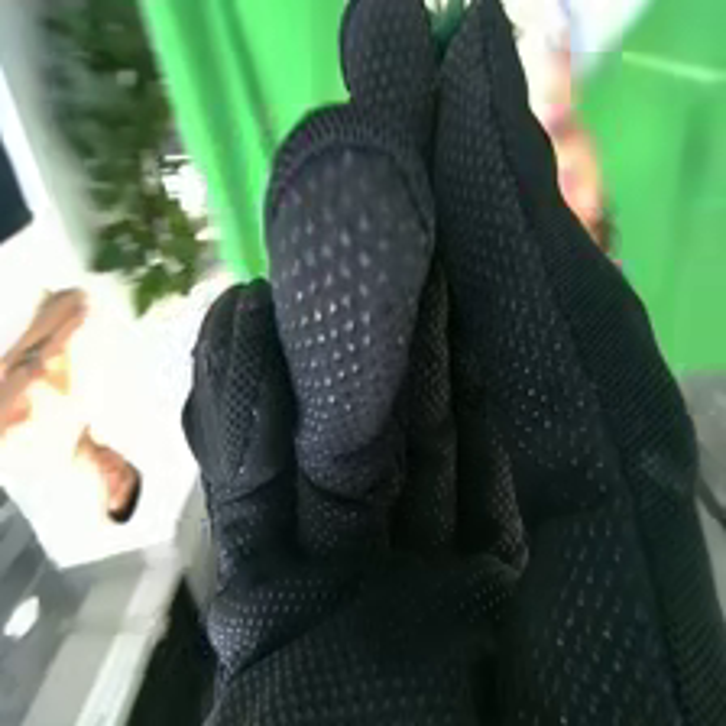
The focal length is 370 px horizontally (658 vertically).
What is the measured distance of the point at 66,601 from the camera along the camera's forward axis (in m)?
2.66

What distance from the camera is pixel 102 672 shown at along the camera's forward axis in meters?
2.37

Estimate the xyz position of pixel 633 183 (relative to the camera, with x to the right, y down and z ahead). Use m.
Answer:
(0.741, -0.277, 1.008)

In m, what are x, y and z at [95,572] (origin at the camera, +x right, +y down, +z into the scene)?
(-2.105, 0.926, 2.817)

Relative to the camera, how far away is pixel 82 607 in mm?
2660

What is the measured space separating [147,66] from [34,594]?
222.0cm

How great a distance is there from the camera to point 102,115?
192.9 centimetres

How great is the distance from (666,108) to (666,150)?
0.07m

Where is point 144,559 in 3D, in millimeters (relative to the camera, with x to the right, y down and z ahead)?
(-1702, 856, 2779)

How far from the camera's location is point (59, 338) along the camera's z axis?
56.83 inches

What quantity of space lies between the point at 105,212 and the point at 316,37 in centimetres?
160.5

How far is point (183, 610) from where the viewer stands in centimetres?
271.6

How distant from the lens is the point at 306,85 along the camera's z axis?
104.9cm

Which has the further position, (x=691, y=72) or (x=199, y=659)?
(x=199, y=659)

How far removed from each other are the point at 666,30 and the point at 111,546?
133.40 inches

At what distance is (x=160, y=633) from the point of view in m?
2.53

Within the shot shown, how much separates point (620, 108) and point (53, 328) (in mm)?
1990

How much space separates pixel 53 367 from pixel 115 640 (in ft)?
5.18

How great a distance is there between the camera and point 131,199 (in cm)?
206.2
